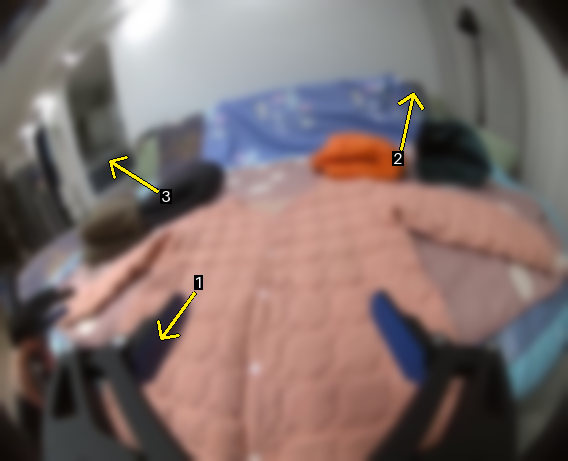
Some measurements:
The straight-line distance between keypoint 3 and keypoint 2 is 3726mm.
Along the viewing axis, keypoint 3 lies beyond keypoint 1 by 2360mm.
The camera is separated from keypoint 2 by 970mm.
